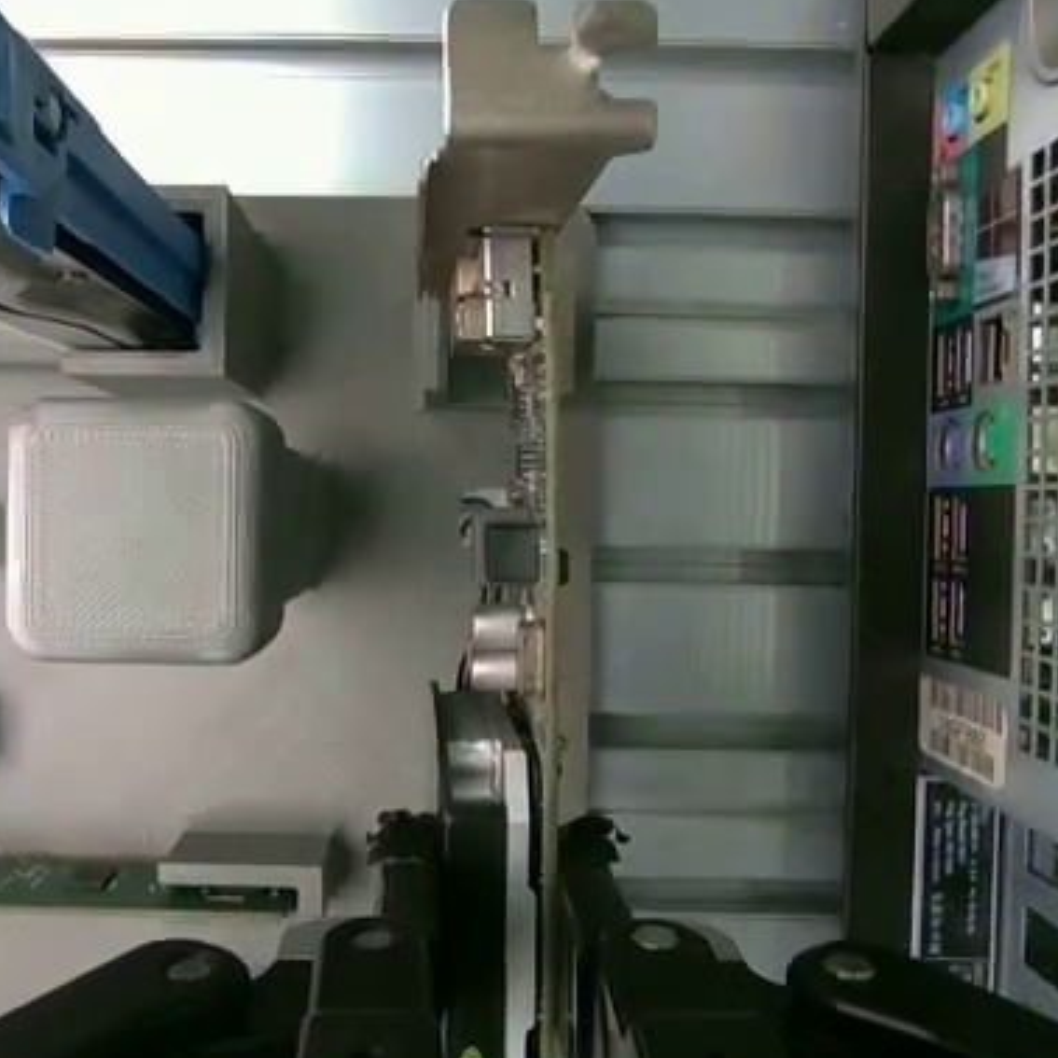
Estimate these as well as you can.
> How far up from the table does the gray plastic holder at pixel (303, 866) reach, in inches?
1.0 inches
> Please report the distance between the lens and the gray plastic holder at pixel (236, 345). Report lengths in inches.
9.0 inches
